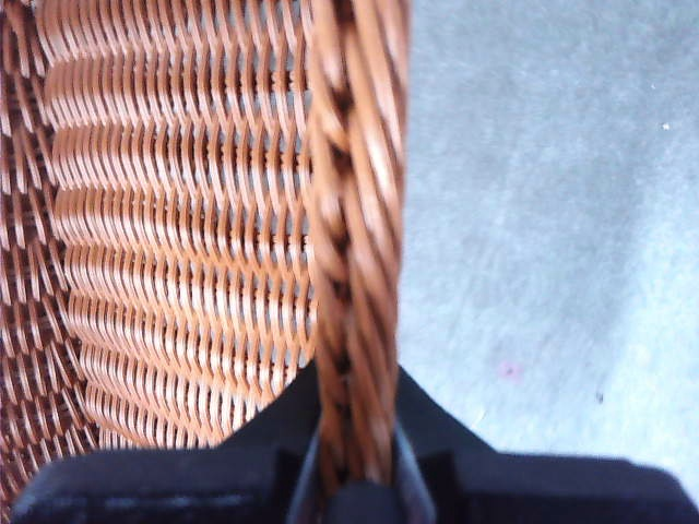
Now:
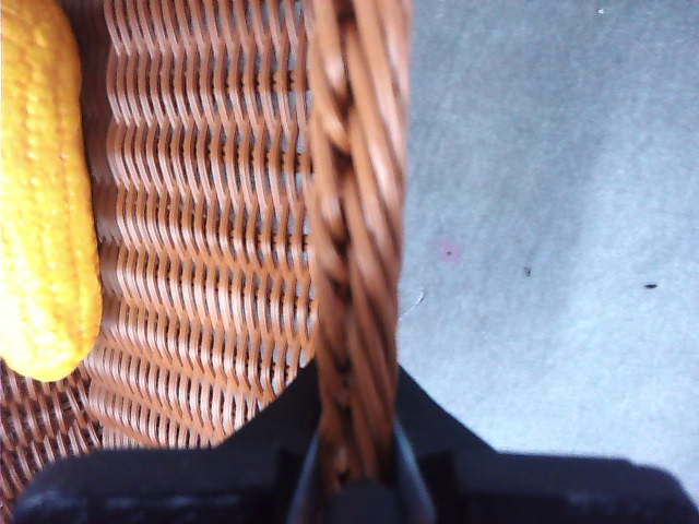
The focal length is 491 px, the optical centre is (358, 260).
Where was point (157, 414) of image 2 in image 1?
moved
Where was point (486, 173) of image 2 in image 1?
[547, 290]
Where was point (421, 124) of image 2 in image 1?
[473, 240]
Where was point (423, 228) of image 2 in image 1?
[480, 344]
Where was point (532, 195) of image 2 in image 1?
[601, 315]
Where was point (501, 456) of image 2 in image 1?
on the gripper
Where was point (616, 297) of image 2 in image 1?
out of view
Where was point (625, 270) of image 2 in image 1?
out of view
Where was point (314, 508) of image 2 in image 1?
on the gripper
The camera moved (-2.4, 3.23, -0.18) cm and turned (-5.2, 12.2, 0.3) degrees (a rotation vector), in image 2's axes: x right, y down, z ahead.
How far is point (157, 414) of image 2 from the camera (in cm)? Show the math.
Same point in image 1: it moved, so can't triangulate
Estimated depth ~ 20.4 cm
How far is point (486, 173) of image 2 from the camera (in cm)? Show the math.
Same point in image 1: (547, 290)
Lens distortion: small
With the camera's turn undone = (547, 290) rotated by (5.2, -12.2, -0.3) degrees = (434, 244)
Parallax in y = 244 - 173 = 71 px
Pixels from centre = 244 - 260 = -16 px
Depth = (focal length * move down - pixels from centre * move ahead) / parallax = (491 * 3.23 - (-16) * (-0.18)) / 71 = (1585.93 - 2.88) / 71 = 1583.05 / 71 = 22.3 cm
